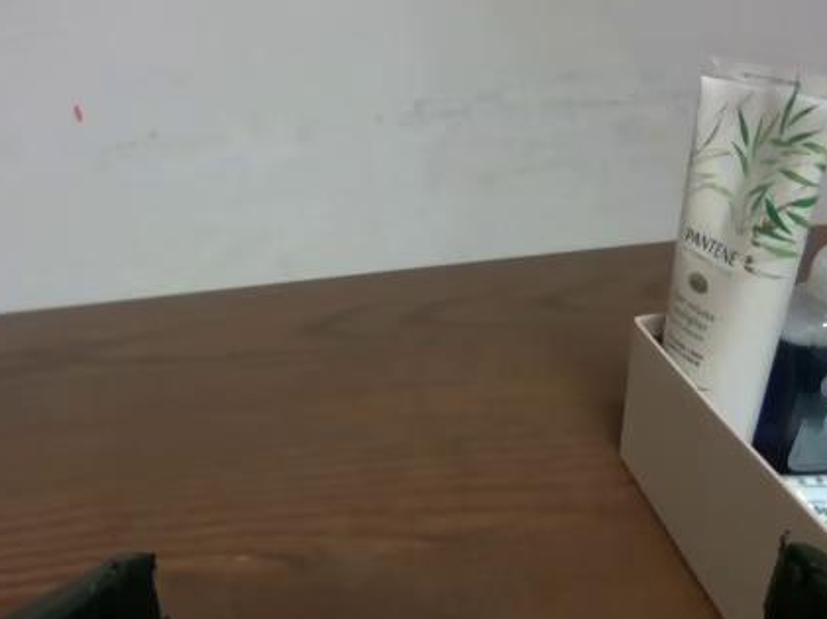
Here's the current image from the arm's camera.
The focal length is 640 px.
Query: How wide is the white tube, for grasping purposes? (in centimetres) Number only.
Result: 5.2
Query: How long would the white tube be if I held it up to a ruler? (in centimetres) Number only.
Result: 12.7
